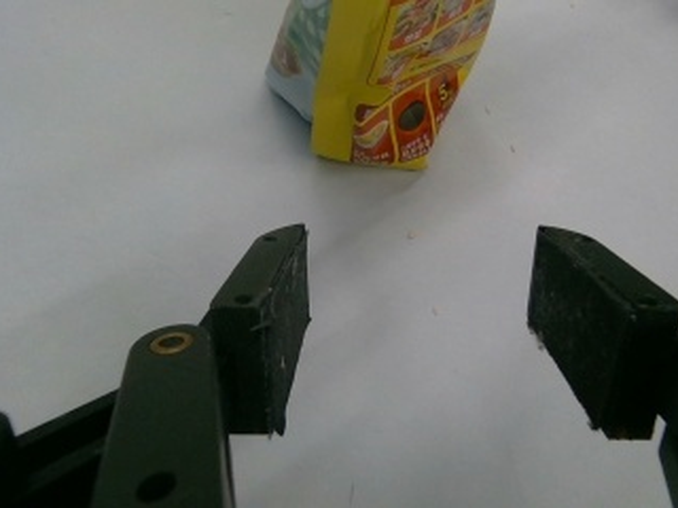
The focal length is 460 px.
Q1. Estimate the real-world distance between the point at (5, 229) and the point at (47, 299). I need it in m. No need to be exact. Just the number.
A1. 0.03

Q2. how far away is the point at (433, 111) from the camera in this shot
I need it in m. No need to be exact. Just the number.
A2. 0.16

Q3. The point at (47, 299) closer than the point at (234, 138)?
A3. Yes

